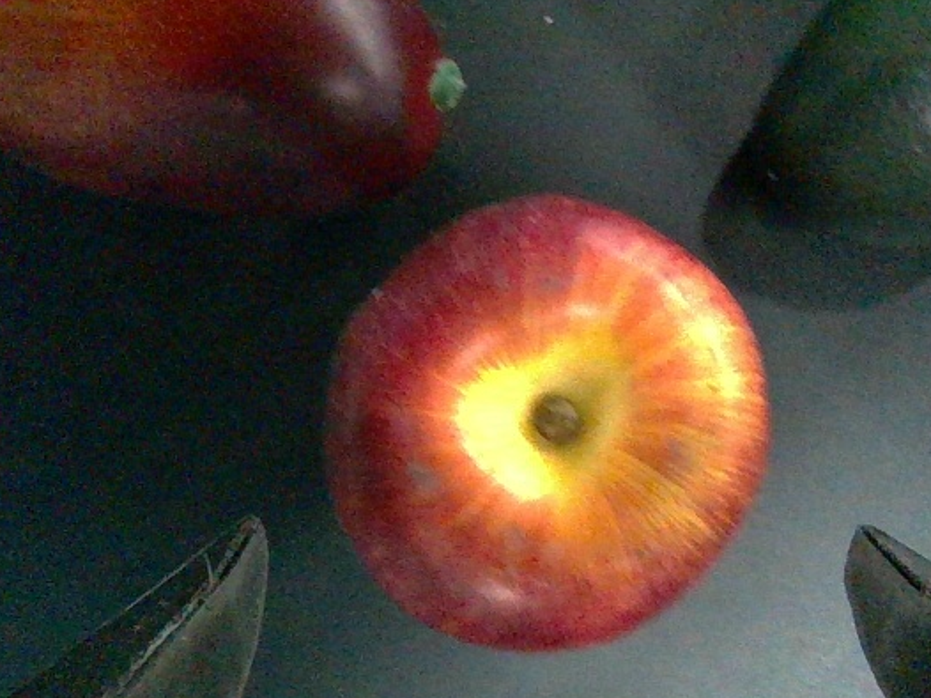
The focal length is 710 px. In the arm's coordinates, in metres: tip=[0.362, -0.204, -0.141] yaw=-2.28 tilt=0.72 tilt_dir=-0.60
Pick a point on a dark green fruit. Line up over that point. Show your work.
Dark green fruit: pixel (923, 96)
Spot straight below the gripper: (553, 547)
Gap right in the picture ≈ 0.063 m
Gap up in the picture ≈ 0.075 m
Picture right, in the arm's axes = (cos(yaw), sin(yaw)) = (cos(-2.28), sin(-2.28)) = (-0.651, -0.759)
Picture up, in the arm's axes = (-sin(yaw), cos(yaw)) = (0.759, -0.651)
Move = gap right × picture right + gap up × picture up = 0.063 × (-0.651, -0.759) + 0.075 × (0.759, -0.651) = (0.016, -0.097) m
New position = tip + move = (0.362, -0.204) + (0.016, -0.097) = (0.378, -0.301) m
Length of the move = √(0.016² + (-0.097)²) = 0.098 m
Lined up before moving (within 0.02 m)? 0.098 ≥ 0.02, so no
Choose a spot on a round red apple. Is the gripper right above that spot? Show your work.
Round red apple: pixel (549, 422)
Spot straight below the gripper: (553, 547)
Gap right in the picture ≈ 0.000 m
Gap up in the picture ≈ 0.018 m
Picture right, in the arm's axes = (cos(yaw), sin(yaw)) = (cos(-2.28), sin(-2.28)) = (-0.651, -0.759)
Picture up, in the arm's axes = (-sin(yaw), cos(yaw)) = (0.759, -0.651)
Move = gap right × picture right + gap up × picture up = 0.000 × (-0.651, -0.759) + 0.018 × (0.759, -0.651) = (0.014, -0.012) m
New position = tip + move = (0.362, -0.204) + (0.014, -0.012) = (0.376, -0.216) m
Length of the move = √(0.014² + (-0.012)²) = 0.018 m
Lined up (within 0.02 m)? 0.018 < 0.02, so yes
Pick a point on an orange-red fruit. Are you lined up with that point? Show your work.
Orange-red fruit: pixel (195, 61)
Spot straight below the gripper: (553, 547)
Gap right in the picture ≈ -0.059 m
Gap up in the picture ≈ 0.078 m
Picture right, in the arm's axes = (cos(yaw), sin(yaw)) = (cos(-2.28), sin(-2.28)) = (-0.651, -0.759)
Picture up, in the arm's axes = (-sin(yaw), cos(yaw)) = (0.759, -0.651)
Move = gap right × picture right + gap up × picture up = -0.059 × (-0.651, -0.759) + 0.078 × (0.759, -0.651) = (0.098, -0.006) m
New position = tip + move = (0.362, -0.204) + (0.098, -0.006) = (0.460, -0.210) m
Length of the move = √(0.098² + (-0.006)²) = 0.098 m
Lined up (within 0.02 m)? 0.098 ≥ 0.02, so no
